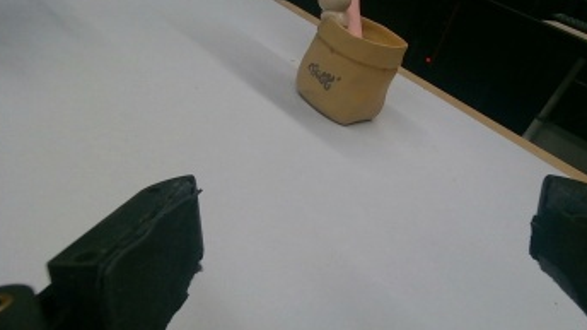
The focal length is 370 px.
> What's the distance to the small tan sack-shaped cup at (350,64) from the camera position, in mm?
298 millimetres
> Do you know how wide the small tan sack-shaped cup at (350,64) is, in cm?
7.5 centimetres
